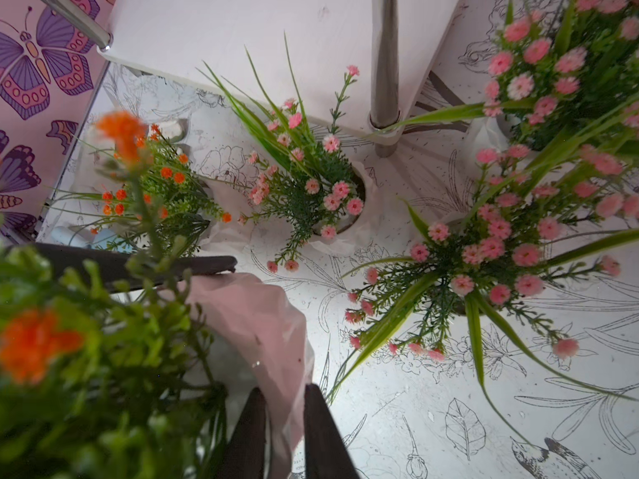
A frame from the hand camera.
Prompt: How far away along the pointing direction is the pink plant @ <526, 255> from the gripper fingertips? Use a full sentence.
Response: The forward distance from the fingertips along the gripper's axis to the pink plant @ <526, 255> is 61 mm.

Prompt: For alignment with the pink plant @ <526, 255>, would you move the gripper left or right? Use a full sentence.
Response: The lateral correction needed for the pink plant @ <526, 255> is to the right.

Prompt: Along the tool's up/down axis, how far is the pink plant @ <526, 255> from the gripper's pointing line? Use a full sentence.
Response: Aligning the fingers with the pink plant @ <526, 255>, as seen in the wrist camera, takes a vertical move of 20 mm up.

